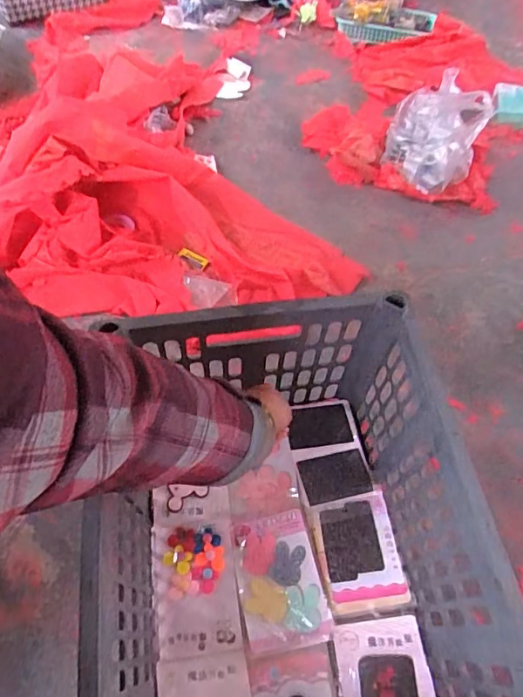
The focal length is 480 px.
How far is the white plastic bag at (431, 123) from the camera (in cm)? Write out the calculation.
Opposite edges: (458, 69), (410, 184)
Real size ≈ 24.3 cm
Size in the image = sqrt((458 - 410)^2 + (184 - 69)^2) = 125 px
Depth = focal length * real size / size in the image = 480 * 24.3 / 125 = 93.3 cm
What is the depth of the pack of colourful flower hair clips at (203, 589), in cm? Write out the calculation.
Opposite edges: (187, 522), (202, 655)
Real size ≈ 15.4 cm
Size in the image = sqrt((202 - 187)^2 + (655 - 522)^2) = 134 px
Depth = focal length * real size / size in the image = 480 * 15.4 / 134 = 55.2 cm
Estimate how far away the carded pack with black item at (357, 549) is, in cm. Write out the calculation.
Opposite edges: (343, 499), (374, 613)
Real size ≈ 14.2 cm
Size in the image = sqrt((374 - 343)^2 + (613 - 499)^2) = 118 px
Depth = focal length * real size / size in the image = 480 * 14.2 / 118 = 57.8 cm
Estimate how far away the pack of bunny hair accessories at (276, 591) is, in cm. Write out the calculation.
Opposite edges: (263, 518), (293, 650)
Real size ≈ 15.8 cm
Size in the image = sqrt((293 - 263)^2 + (650 - 518)^2) = 135 px
Depth = focal length * real size / size in the image = 480 * 15.8 / 135 = 56.2 cm
